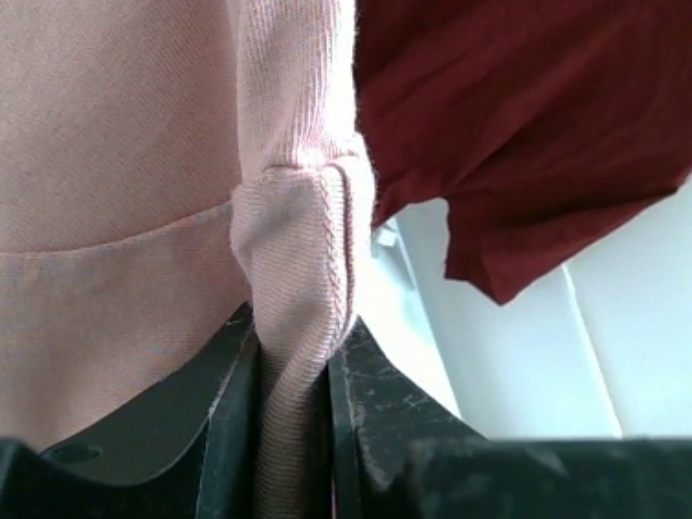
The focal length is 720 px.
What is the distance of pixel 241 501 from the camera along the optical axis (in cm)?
9.6

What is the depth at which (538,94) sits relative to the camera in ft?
2.028

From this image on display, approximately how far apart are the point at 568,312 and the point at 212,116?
2.202 ft

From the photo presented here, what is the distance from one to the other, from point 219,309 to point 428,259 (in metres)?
0.662

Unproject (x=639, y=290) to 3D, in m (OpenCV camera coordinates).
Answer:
(0.294, 0.031, 0.728)

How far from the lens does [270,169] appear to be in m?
0.104

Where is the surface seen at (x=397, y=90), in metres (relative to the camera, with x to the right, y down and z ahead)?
(0.045, -0.148, 0.628)

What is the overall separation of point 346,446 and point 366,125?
58.3 centimetres

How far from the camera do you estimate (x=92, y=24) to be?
0.145m

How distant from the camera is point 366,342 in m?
0.118

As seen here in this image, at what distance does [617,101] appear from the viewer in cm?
60.5

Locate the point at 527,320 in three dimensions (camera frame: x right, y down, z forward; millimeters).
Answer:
(195, 65, 779)

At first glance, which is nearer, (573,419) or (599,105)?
(599,105)

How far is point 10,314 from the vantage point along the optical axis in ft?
0.528

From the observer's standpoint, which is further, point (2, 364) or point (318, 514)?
point (2, 364)

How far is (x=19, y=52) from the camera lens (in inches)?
5.89

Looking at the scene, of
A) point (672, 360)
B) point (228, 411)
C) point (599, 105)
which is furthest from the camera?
point (672, 360)

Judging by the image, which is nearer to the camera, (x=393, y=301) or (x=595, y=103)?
(x=595, y=103)

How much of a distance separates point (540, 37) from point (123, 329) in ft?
1.709

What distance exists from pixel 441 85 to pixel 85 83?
50.9 cm

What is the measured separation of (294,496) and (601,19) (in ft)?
1.853

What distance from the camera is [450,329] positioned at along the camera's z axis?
813 mm

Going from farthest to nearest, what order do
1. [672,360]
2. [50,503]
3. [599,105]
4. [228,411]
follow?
[672,360]
[599,105]
[228,411]
[50,503]
